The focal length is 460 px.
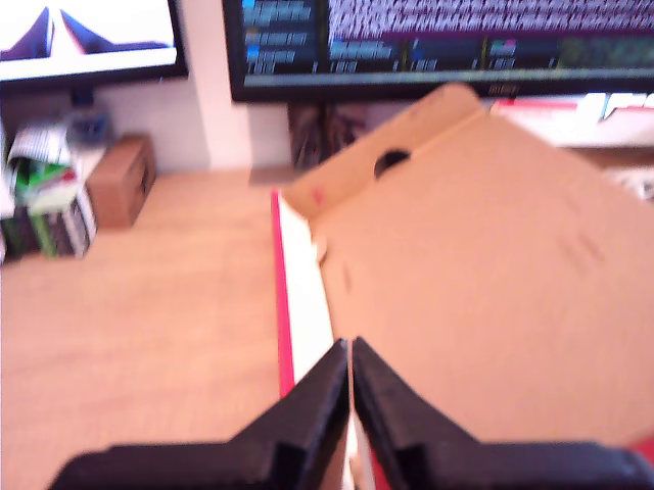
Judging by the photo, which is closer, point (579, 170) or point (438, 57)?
point (579, 170)

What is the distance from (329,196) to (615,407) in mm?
313

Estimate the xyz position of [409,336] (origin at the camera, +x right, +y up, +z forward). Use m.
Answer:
(0.041, -0.047, 0.266)

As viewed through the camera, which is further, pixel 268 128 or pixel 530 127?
pixel 268 128

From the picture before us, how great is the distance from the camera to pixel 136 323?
0.334 m

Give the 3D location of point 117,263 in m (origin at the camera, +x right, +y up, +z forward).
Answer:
(-0.192, -0.008, 0.403)

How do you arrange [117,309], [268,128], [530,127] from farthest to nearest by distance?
[268,128]
[530,127]
[117,309]

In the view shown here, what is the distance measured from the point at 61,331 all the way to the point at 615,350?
33.9cm

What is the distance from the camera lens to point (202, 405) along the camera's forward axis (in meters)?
0.272

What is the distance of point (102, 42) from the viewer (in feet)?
1.455

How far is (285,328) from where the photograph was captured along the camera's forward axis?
271 mm

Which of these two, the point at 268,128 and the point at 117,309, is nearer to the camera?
the point at 117,309

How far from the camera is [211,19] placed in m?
0.503

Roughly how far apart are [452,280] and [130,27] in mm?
394

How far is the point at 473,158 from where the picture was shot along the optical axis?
364 mm

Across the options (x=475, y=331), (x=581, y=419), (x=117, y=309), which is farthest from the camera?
(x=117, y=309)

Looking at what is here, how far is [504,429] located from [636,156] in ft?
1.281

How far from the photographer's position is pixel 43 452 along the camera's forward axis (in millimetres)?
245

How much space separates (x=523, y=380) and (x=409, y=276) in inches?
4.44

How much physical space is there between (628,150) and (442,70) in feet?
0.655

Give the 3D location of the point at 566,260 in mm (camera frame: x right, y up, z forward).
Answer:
(118, -3, 240)

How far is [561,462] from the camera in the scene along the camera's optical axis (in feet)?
0.177

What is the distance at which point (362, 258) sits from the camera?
352mm
